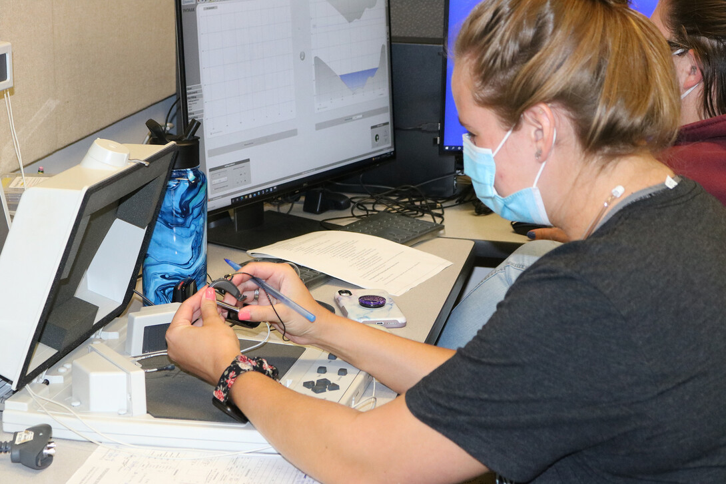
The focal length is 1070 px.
What's the distance from my viewpoint to the monitor stand near column 256, row 228?
About 171cm
Next, the distance between the blue pen near column 276, row 293 and the blue surgical mask near column 489, row 194.
About 28cm
Distance from the computer keyboard near column 379, row 229 to the paper on desk near column 358, row 259?
About 15cm
I want to know how far pixel column 54, row 377 is from the camera.
About 119cm
Which of the two, the computer keyboard near column 379, row 229 or pixel column 364, row 306, is further from the camera?
The computer keyboard near column 379, row 229
Need the farther of the blue pen near column 276, row 293 and the paper on desk near column 358, row 259 from the camera.
The paper on desk
